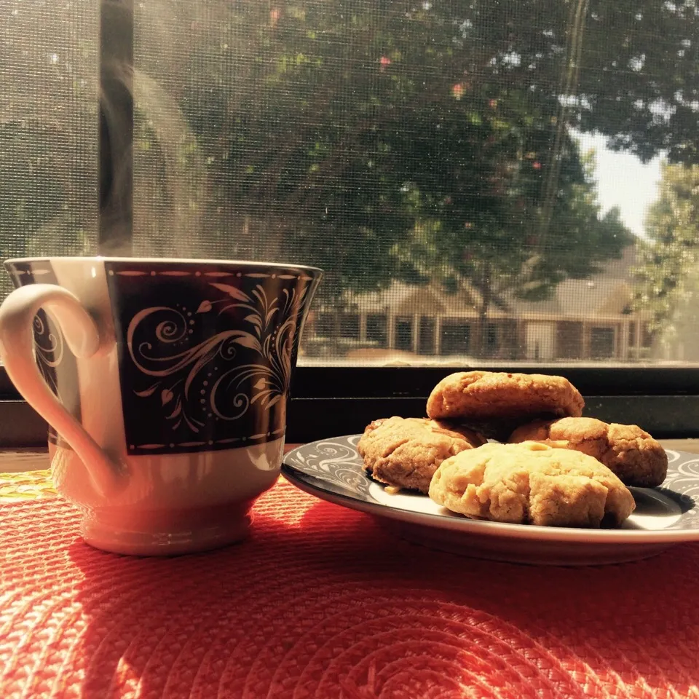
Prompt: How far from the camera would you say the cookie at (531, 487) is? Roughly is fine.
Response: 0.31 meters

Prompt: Give me the depth of point (142, 381). Roughly is fine.
Response: 0.31 meters

Prompt: If you measured straight from the cookie at (531, 487) to point (285, 279) with a ruler, what would you get? Roughly is fine.
Response: 0.10 meters

